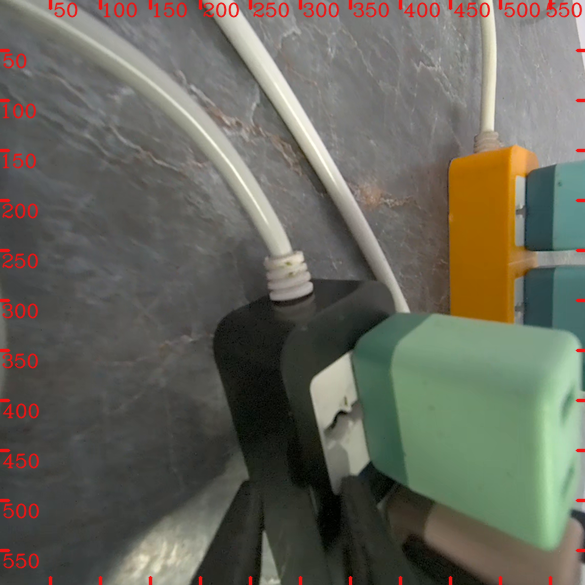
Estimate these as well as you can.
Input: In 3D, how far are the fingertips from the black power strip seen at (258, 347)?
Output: 1.7 in
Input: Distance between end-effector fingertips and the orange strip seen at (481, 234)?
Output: 6.3 in
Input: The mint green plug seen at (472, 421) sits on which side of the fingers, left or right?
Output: right
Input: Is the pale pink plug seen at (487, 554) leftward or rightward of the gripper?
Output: right
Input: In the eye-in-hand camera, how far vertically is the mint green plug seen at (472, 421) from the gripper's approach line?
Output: up 1.3 in
